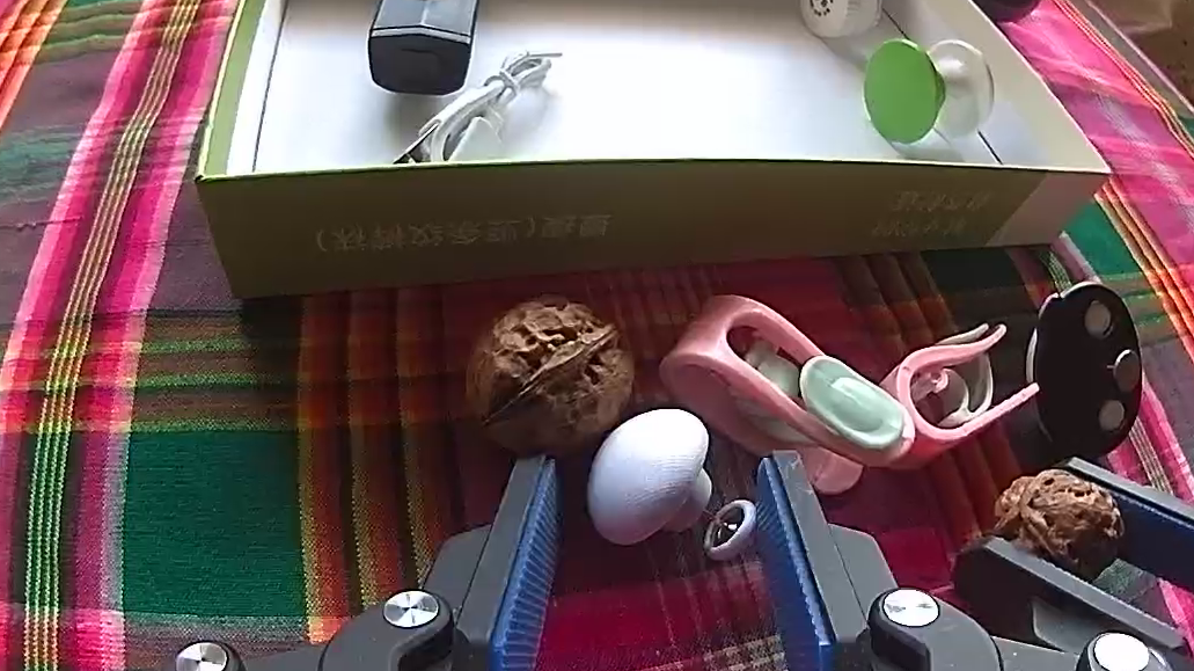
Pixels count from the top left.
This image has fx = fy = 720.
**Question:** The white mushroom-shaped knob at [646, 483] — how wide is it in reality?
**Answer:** 19 mm.

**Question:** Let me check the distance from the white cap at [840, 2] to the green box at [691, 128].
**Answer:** 87 mm.

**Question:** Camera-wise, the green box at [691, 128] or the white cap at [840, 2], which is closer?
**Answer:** The green box.

